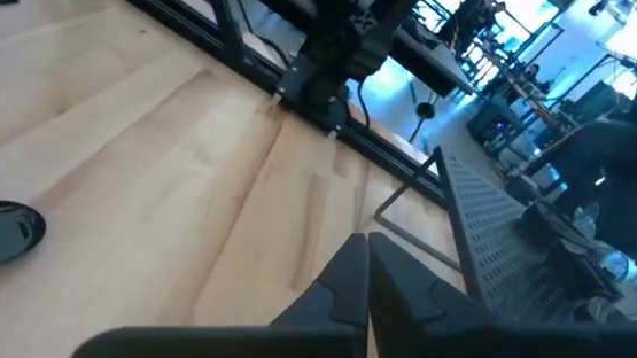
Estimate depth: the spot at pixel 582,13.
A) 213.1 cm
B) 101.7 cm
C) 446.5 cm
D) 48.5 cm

C

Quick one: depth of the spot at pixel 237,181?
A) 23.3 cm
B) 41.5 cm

B

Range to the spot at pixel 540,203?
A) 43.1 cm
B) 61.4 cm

A

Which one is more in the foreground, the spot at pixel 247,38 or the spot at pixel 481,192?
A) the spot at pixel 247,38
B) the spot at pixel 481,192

B

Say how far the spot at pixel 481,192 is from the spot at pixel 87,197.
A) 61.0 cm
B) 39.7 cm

B

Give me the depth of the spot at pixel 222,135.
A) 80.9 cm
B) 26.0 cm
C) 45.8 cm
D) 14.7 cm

C

